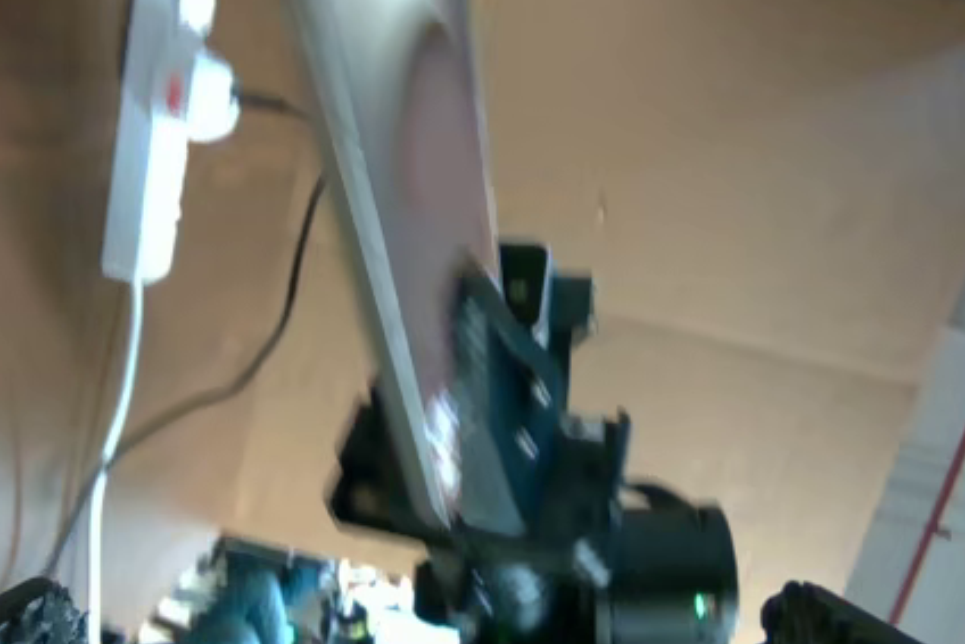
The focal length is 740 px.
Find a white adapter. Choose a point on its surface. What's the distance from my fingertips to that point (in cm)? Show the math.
Where the fingertips would meet: at (423, 622), depth ≈ 9.5 cm
White adapter: at (180, 105), depth ≈ 44.9 cm
Forward = object depth - fingertip depth = 44.9 - 9.5 = 35.4 cm
Right of the fingertips ≈ -15.1 cm
Down from the fingertips ≈ -18.9 cm
Distance = √(forward² + right² + down²) = √(35.4² + (-15.1)² + (-18.9)²) = 42.9 cm
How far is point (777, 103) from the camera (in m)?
0.823
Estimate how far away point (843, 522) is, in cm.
89.4
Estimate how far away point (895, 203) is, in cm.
82.2
